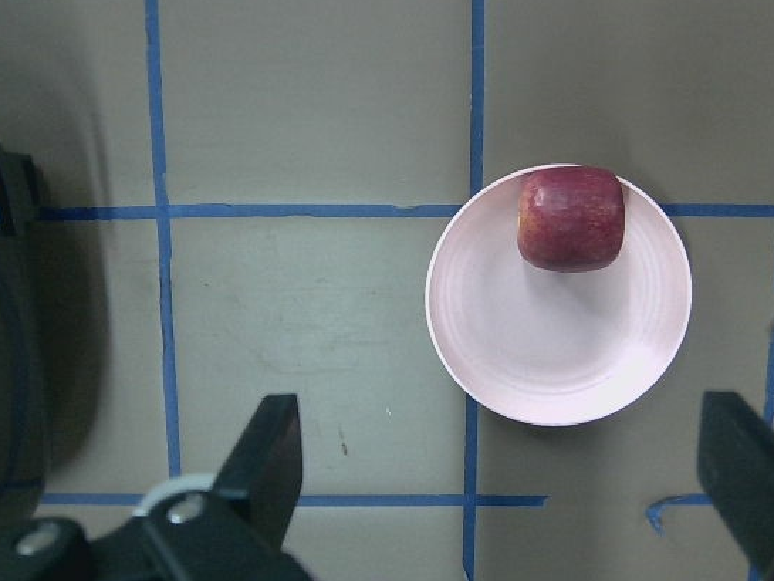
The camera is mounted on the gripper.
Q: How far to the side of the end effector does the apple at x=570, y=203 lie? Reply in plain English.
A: The lateral shift required before the jaws line up with the apple at x=570, y=203 is 60 mm to the right.
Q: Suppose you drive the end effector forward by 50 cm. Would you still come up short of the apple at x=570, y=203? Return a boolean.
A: False
